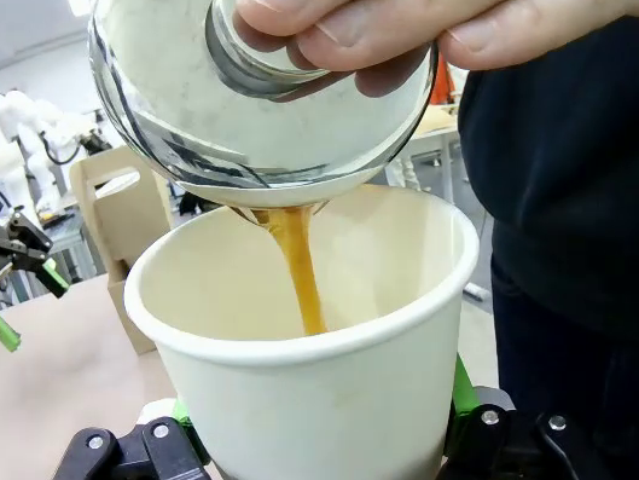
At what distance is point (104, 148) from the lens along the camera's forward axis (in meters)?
2.007

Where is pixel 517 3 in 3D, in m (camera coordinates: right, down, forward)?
(0.044, -0.053, 0.081)

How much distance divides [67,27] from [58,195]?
3.429 m

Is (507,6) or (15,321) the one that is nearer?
(507,6)

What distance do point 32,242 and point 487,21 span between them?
1.605 feet

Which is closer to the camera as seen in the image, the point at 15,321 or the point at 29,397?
the point at 29,397

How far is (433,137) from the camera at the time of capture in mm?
1614

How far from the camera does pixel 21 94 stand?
167.2 centimetres

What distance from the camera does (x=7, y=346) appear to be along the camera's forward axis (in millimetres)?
335

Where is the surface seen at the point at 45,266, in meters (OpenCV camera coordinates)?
(-0.298, 0.028, 0.416)

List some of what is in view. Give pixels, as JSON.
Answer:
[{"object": "drink", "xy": [297, 265]}]

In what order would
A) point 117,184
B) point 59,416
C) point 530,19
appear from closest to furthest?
point 530,19 < point 59,416 < point 117,184

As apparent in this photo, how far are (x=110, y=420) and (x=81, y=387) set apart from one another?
0.089 m

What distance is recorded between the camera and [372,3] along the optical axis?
83 millimetres

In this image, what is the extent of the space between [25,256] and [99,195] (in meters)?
0.131

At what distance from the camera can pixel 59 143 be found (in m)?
1.843

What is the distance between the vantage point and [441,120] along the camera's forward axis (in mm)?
1723

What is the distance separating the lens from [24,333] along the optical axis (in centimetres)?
57.4
